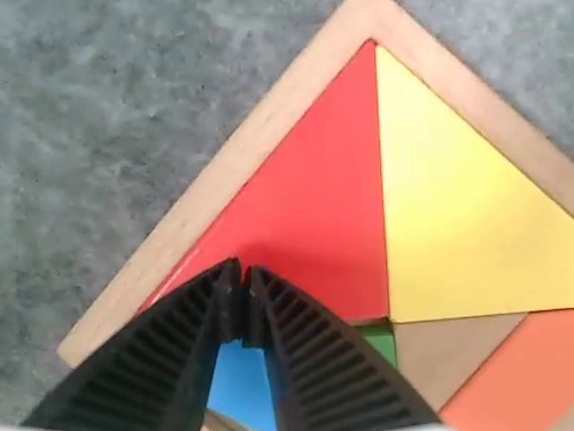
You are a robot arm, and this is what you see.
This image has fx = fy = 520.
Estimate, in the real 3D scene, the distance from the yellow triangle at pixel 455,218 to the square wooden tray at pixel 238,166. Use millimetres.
Approximately 56 mm.
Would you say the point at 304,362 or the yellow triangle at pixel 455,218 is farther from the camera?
I think the yellow triangle at pixel 455,218.
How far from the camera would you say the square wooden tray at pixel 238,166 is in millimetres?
Roughly 128 mm.
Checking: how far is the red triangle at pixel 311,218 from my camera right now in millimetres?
Approximately 130 mm.
